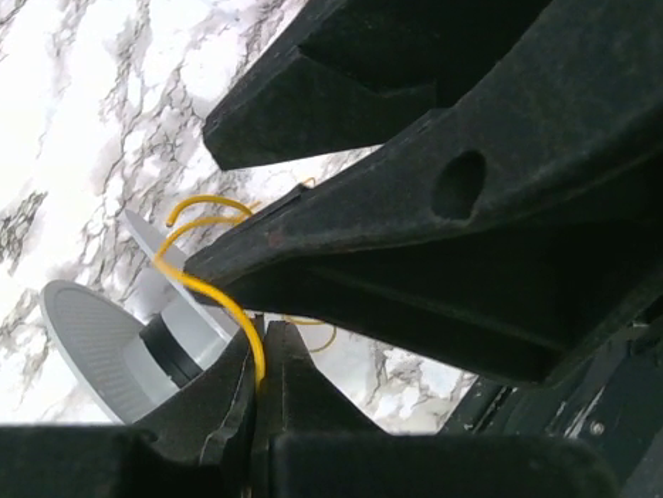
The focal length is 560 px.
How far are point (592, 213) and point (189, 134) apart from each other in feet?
1.384

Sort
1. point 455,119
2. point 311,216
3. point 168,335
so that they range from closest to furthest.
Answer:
point 455,119, point 311,216, point 168,335

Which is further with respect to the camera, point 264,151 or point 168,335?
point 168,335

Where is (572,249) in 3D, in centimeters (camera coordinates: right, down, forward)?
(4.0, 0.0, 9.5)

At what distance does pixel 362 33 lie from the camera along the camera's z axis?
111mm

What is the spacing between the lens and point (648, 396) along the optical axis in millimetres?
480

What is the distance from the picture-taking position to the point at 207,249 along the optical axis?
0.394 feet

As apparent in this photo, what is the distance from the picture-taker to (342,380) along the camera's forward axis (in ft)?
1.500

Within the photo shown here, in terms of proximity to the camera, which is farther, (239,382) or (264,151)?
(264,151)

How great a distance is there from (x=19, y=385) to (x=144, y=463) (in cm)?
47.4

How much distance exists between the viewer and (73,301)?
0.320 m

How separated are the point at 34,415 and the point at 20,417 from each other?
0.038ft

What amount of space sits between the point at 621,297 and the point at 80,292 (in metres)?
0.325

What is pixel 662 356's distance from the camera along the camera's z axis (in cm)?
48.5

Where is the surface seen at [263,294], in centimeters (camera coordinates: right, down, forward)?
(-1.5, 1.0, 12.1)

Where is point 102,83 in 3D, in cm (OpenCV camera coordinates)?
(-19.1, -13.9, 45.4)

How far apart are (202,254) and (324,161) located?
14.01 inches

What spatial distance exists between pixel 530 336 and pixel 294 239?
1.79 inches

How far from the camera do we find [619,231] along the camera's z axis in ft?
0.270

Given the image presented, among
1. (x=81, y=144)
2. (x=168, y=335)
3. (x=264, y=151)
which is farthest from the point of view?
(x=81, y=144)

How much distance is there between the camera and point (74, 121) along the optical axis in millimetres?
449

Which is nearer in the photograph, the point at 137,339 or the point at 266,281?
the point at 266,281

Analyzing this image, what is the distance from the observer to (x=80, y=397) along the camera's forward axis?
43.3 centimetres
